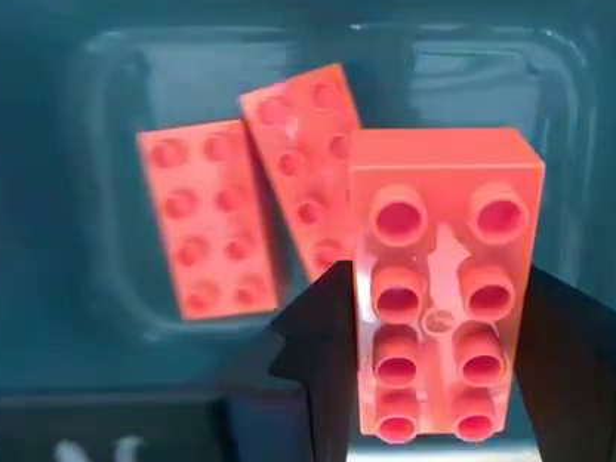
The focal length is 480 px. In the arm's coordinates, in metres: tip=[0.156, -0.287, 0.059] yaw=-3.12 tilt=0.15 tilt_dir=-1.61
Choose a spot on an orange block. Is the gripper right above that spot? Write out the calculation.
Orange block: at (443, 222)
Going straight down, the gripper lands at: (424, 286)
Error right in the image ≈ -0.001 m
Error up in the image ≈ 0.022 m
Image right, in the arm's axes = (cos(yaw), sin(yaw)) = (cos(-3.12), sin(-3.12)) = (-1.000, -0.022)
Image up, in the arm's axes = (-sin(yaw), cos(yaw)) = (0.022, -1.000)
Move = error right · image right + error up · image up = -0.001 · (-1.000, -0.022) + 0.022 · (0.022, -1.000) = (0.001, -0.022) m
New position = tip + move = (0.156, -0.287) + (0.001, -0.022) = (0.157, -0.309) m
Length of the move = √(0.001² + (-0.022)²) = 0.022 m
Lined up (within 0.02 m)? 0.022 ≥ 0.02, so no
